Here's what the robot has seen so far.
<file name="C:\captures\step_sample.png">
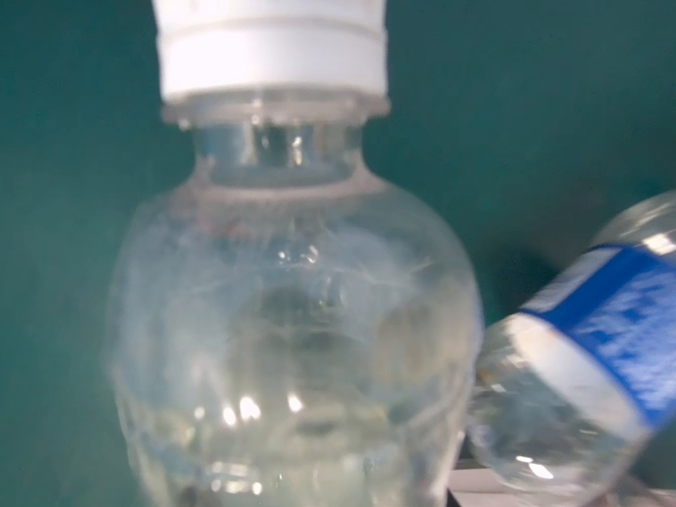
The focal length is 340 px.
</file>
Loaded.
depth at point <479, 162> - 164 mm
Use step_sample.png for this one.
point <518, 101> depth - 165 mm
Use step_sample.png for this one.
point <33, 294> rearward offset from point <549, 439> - 26 mm
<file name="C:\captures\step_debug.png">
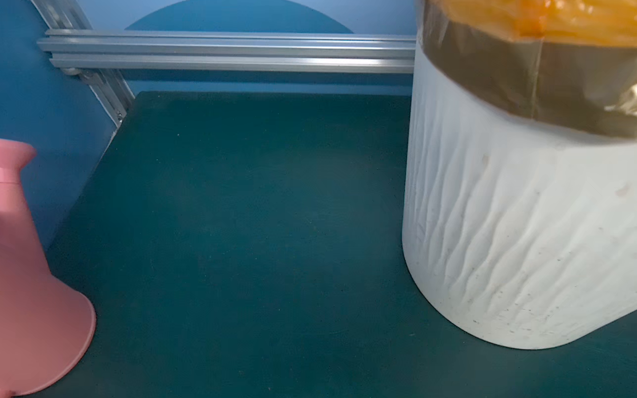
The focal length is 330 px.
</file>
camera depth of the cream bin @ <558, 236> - 158 mm
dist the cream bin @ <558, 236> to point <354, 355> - 192 mm
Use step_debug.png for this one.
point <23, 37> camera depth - 449 mm
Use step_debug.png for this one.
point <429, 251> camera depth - 262 mm
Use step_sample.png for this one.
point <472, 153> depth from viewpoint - 164 mm
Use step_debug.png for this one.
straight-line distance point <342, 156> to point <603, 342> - 334 mm
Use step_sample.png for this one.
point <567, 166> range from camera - 169 mm
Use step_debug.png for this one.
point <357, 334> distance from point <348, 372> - 33 mm
